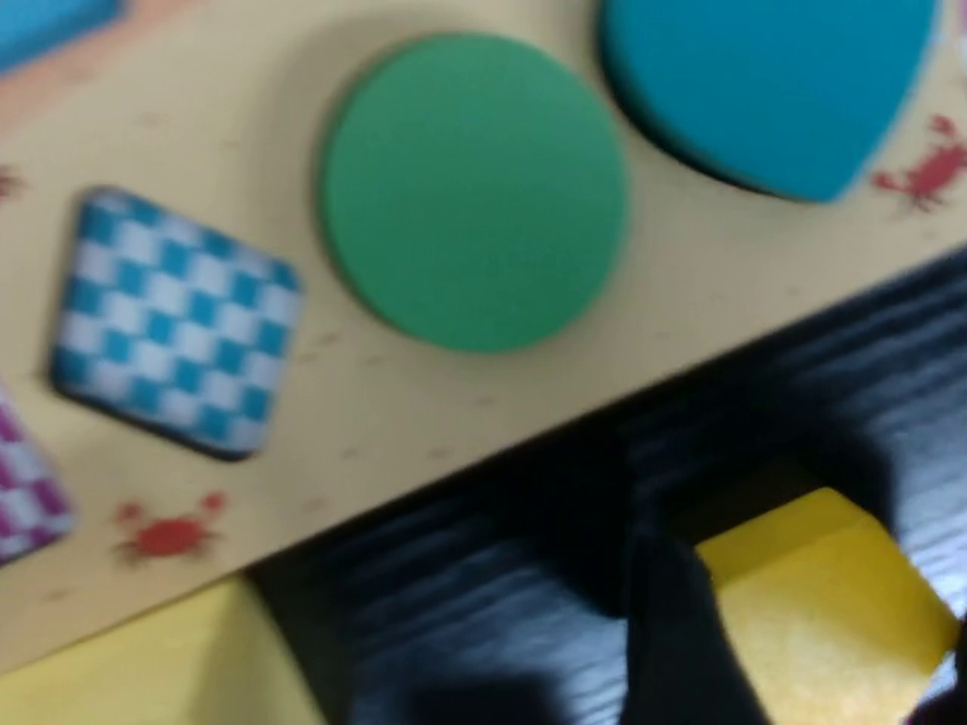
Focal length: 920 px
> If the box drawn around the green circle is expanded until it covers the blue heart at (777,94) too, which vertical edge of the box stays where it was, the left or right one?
left
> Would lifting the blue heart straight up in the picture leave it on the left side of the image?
no
